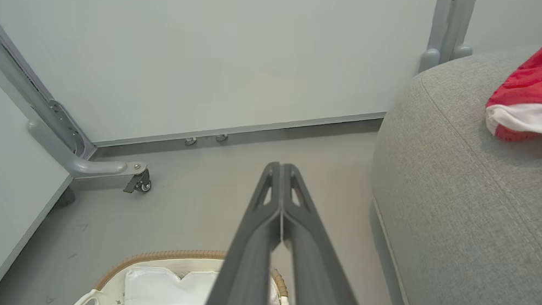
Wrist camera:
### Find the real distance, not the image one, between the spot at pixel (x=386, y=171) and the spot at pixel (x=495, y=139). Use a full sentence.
The spot at pixel (x=386, y=171) and the spot at pixel (x=495, y=139) are 15 cm apart.

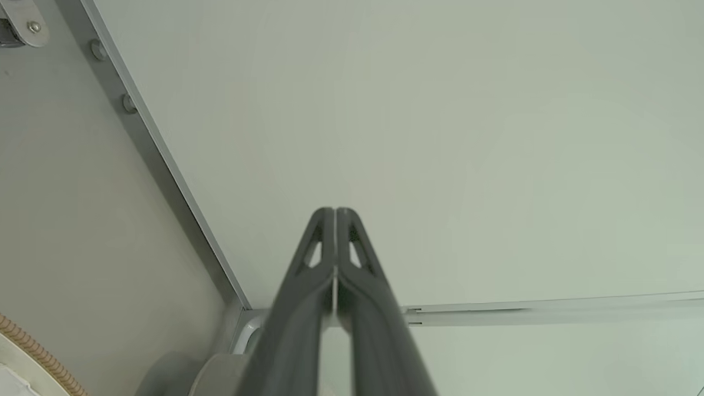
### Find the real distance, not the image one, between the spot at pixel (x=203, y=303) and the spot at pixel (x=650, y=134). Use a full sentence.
The spot at pixel (x=203, y=303) and the spot at pixel (x=650, y=134) are 89 cm apart.

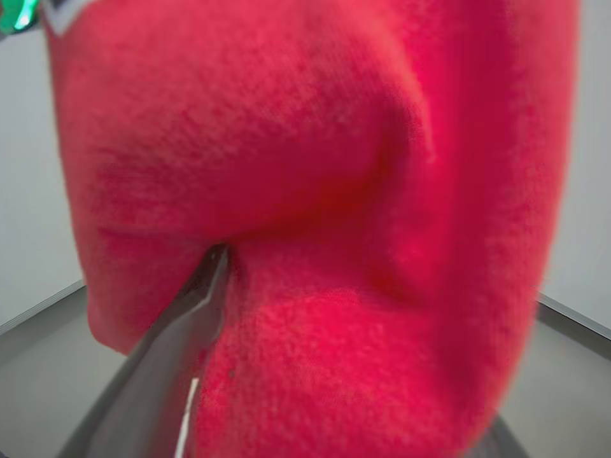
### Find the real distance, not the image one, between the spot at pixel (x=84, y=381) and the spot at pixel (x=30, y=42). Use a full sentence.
The spot at pixel (x=84, y=381) and the spot at pixel (x=30, y=42) are 48 cm apart.

